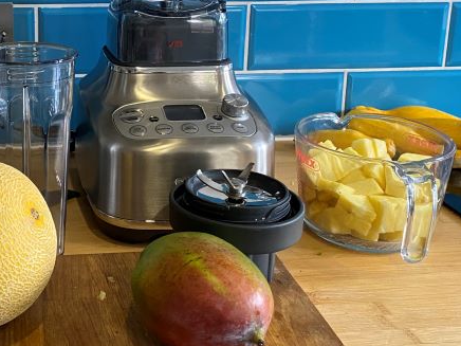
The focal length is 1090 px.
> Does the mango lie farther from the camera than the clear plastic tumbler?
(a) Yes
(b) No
b
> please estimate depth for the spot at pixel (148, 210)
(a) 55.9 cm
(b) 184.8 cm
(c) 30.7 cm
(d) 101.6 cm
d
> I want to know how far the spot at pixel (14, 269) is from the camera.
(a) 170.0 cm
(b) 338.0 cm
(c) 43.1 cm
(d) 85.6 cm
d
